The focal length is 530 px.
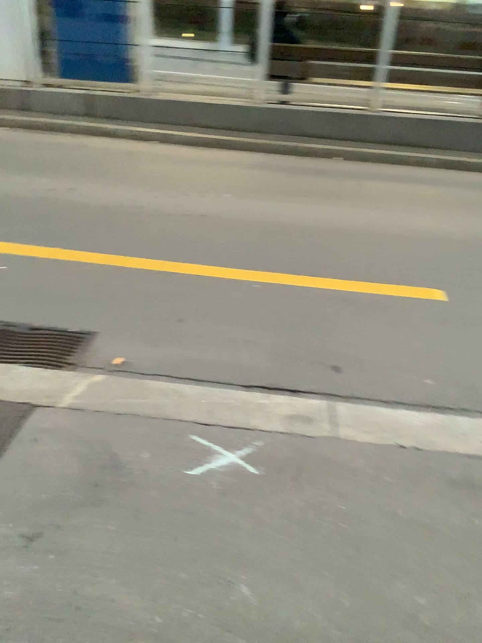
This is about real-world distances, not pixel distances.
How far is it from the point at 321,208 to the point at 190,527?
140 inches

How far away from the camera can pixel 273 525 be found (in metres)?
1.65

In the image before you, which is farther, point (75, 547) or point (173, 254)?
point (173, 254)

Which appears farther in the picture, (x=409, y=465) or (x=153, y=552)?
(x=409, y=465)

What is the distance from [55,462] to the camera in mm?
1814

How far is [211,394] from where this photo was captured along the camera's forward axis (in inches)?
88.7

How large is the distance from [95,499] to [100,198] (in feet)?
10.9

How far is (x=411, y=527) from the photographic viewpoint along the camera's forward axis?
169 centimetres

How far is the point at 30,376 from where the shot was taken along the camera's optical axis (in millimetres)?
2258

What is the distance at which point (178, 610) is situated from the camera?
138 centimetres

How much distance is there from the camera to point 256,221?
170 inches

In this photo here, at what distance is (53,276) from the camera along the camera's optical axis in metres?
3.29

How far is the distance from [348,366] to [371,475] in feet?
2.69

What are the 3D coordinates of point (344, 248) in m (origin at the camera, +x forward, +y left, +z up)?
(3.95, -0.77, 0.49)

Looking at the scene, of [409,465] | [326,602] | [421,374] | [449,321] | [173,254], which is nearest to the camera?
[326,602]

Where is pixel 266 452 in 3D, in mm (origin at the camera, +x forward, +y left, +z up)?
(1952, -96, -505)

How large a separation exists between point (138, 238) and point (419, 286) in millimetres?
1969

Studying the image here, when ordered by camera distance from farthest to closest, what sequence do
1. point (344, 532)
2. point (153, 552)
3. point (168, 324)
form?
1. point (168, 324)
2. point (344, 532)
3. point (153, 552)

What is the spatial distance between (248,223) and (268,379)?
2023mm

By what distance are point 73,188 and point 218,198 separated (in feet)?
4.23

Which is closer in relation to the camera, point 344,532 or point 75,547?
point 75,547

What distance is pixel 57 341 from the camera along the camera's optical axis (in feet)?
8.72

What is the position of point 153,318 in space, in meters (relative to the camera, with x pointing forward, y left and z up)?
(2.91, 0.48, -0.02)
